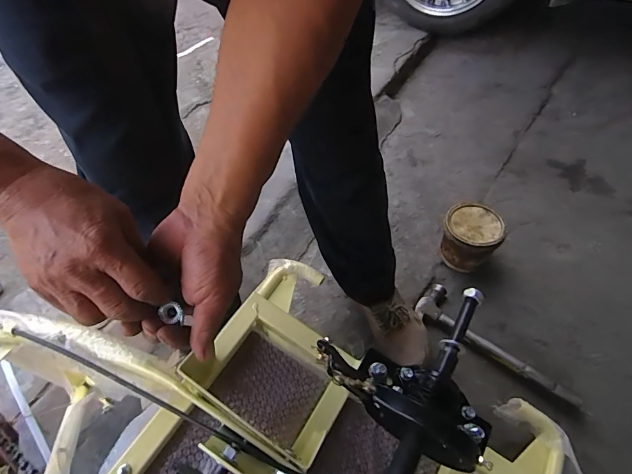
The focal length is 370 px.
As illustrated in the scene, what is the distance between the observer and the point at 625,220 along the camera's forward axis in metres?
0.939

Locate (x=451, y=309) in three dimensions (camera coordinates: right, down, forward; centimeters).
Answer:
(30.0, 16.0, 82.6)

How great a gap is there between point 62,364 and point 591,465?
2.840ft

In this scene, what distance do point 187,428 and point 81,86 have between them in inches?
14.75

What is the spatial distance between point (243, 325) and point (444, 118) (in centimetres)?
103.8

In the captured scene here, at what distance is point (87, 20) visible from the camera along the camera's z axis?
337 millimetres

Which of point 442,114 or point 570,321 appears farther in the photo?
point 442,114

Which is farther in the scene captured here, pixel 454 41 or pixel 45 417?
pixel 454 41

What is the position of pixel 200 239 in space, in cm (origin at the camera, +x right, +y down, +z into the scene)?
(-9.1, 0.2, 29.5)

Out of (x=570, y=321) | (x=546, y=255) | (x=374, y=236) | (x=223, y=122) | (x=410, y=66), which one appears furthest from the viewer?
(x=410, y=66)

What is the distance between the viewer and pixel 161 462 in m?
0.393

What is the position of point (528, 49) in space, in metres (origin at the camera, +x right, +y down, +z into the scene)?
(0.726, -0.640, 1.277)

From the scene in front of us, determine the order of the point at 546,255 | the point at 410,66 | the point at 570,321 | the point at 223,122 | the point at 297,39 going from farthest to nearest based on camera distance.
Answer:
the point at 410,66 > the point at 546,255 > the point at 570,321 > the point at 223,122 > the point at 297,39

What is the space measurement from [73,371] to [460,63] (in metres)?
1.447

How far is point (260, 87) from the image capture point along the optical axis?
25.5 cm

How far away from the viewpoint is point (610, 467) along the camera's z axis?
61.0 cm

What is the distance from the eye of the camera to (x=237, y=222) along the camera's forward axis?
0.303 metres

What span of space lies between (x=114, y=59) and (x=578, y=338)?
892 millimetres

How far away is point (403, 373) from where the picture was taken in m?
0.368

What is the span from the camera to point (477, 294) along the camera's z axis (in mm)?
419

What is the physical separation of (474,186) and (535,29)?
0.674m

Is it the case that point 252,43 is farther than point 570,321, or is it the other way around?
point 570,321

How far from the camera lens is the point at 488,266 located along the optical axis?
2.760 feet
